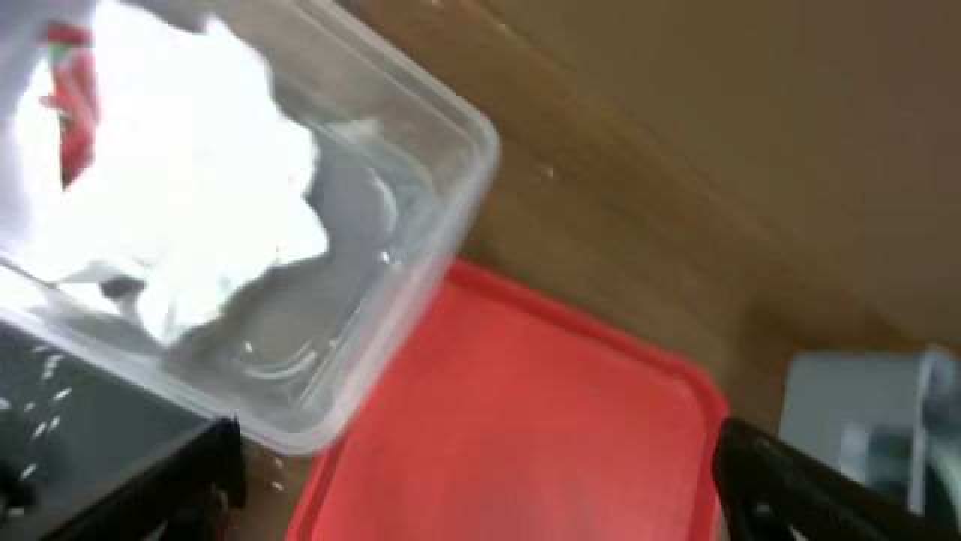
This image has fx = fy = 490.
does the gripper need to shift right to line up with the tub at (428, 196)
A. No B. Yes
A. No

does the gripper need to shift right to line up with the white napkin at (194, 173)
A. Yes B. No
B. No

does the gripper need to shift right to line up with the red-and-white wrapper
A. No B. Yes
A. No

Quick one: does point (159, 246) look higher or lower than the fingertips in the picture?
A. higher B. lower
A. higher

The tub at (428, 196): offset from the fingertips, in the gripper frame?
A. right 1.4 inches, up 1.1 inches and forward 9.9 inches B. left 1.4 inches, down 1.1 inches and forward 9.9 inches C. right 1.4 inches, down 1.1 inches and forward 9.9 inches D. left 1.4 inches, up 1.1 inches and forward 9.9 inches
B. left 1.4 inches, down 1.1 inches and forward 9.9 inches

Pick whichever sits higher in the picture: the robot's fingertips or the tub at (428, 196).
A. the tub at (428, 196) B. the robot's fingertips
A. the tub at (428, 196)

